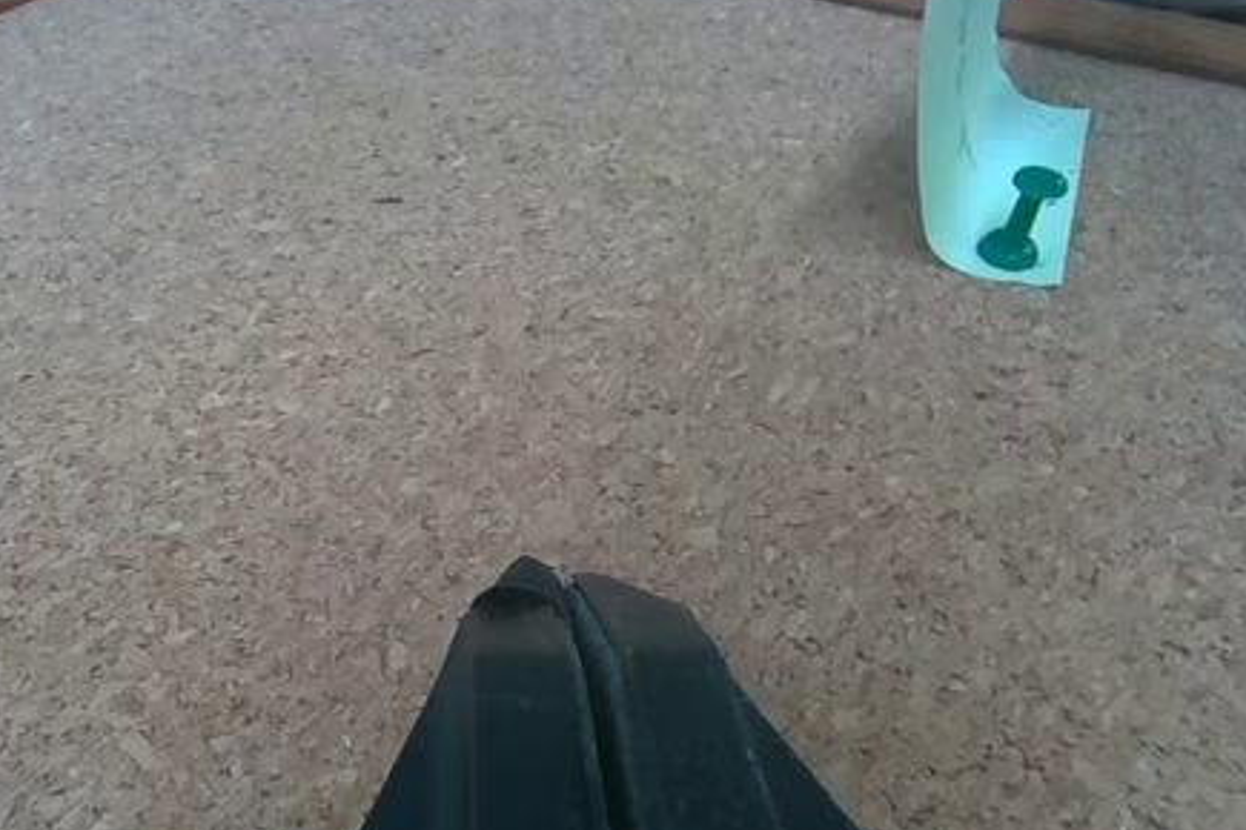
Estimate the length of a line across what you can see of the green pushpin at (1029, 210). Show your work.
Physical size ~ 1.4 cm
Edges: (1001, 267), (1049, 170)
Size in the image = sqrt((1049 - 1001)**2 + (267 - 170)**2) = 108 px
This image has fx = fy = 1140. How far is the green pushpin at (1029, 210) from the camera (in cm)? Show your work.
Distance from the camera = focal length * physical size / size in the image = 1140 * 1.4 / 108 = 14.8 cm
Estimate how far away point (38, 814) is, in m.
0.102
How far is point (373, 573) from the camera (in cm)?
11.9
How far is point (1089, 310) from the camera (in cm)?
14.4
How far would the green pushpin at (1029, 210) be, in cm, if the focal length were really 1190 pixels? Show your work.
Distance from the camera = focal length * physical size / size in the image = 1190 * 1.4 / 108 = 15.4 cm
